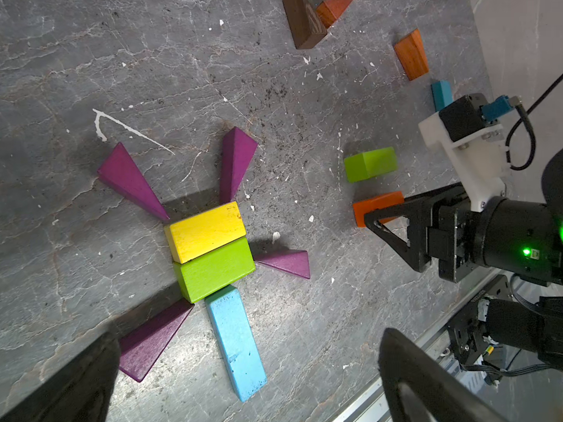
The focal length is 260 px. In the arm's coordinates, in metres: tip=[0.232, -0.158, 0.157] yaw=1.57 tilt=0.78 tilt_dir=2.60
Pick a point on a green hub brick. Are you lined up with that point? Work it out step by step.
Green hub brick: at (215, 270)
Going straight down, the gripper lands at: (172, 292)
Offset right in the image ≈ 0.027 m
Offset up in the image ≈ 0.019 m
Image right, in the arm's axes = (cos(yaw), sin(yaw)) = (cos(1.57), sin(1.57)) = (0.001, 1.000)
Image up, in the arm's axes = (-sin(yaw), cos(yaw)) = (-1.000, 0.001)
Move = offset right * image right + offset up * image up = 0.027 * (0.001, 1.000) + 0.019 * (-1.000, 0.001) = (-0.019, 0.027) m
Goal = tip + move = (0.232, -0.158) + (-0.019, 0.027) = (0.213, -0.131) m
Length of the move = sqrt((-0.019)^2 + 0.027^2) = 0.033 m
Lined up (within 0.02 m)? 0.033 >= 0.02, so no
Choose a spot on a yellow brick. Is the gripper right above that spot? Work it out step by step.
Yellow brick: at (206, 232)
Going straight down, the gripper lands at: (172, 292)
Offset right in the image ≈ 0.018 m
Offset up in the image ≈ 0.046 m
Image right, in the arm's axes = (cos(yaw), sin(yaw)) = (cos(1.57), sin(1.57)) = (0.001, 1.000)
Image up, in the arm's axes = (-sin(yaw), cos(yaw)) = (-1.000, 0.001)
Move = offset right * image right + offset up * image up = 0.018 * (0.001, 1.000) + 0.046 * (-1.000, 0.001) = (-0.046, 0.018) m
Goal = tip + move = (0.232, -0.158) + (-0.046, 0.018) = (0.186, -0.140) m
Length of the move = sqrt((-0.046)^2 + 0.018^2) = 0.049 m
Lined up (within 0.02 m)? 0.049 >= 0.02, so no
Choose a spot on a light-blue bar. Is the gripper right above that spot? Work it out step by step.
Light-blue bar: at (237, 342)
Going straight down, the gripper lands at: (172, 292)
Offset right in the image ≈ 0.054 m
Offset up in the image ≈ -0.041 m
Image right, in the arm's axes = (cos(yaw), sin(yaw)) = (cos(1.57), sin(1.57)) = (0.001, 1.000)
Image up, in the arm's axes = (-sin(yaw), cos(yaw)) = (-1.000, 0.001)
Move = offset right * image right + offset up * image up = 0.054 * (0.001, 1.000) + (-0.041) * (-1.000, 0.001) = (0.041, 0.054) m
Goal = tip + move = (0.232, -0.158) + (0.041, 0.054) = (0.273, -0.104) m
Length of the move = sqrt(0.041^2 + 0.054^2) = 0.068 m
Lined up (within 0.02 m)? 0.068 >= 0.02, so no
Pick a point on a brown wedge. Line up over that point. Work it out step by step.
Brown wedge: at (302, 15)
Going straight down, the gripper lands at: (172, 292)
Offset right in the image ≈ 0.125 m
Offset up in the image ≈ 0.277 m
Image right, in the arm's axes = (cos(yaw), sin(yaw)) = (cos(1.57), sin(1.57)) = (0.001, 1.000)
Image up, in the arm's axes = (-sin(yaw), cos(yaw)) = (-1.000, 0.001)
Move = offset right * image right + offset up * image up = 0.125 * (0.001, 1.000) + 0.277 * (-1.000, 0.001) = (-0.277, 0.125) m
Goal = tip + move = (0.232, -0.158) + (-0.277, 0.125) = (-0.045, -0.033) m
Length of the move = sqrt((-0.277)^2 + 0.125^2) = 0.304 m
Lined up before moving (within 0.02 m)? 0.304 >= 0.02, so no
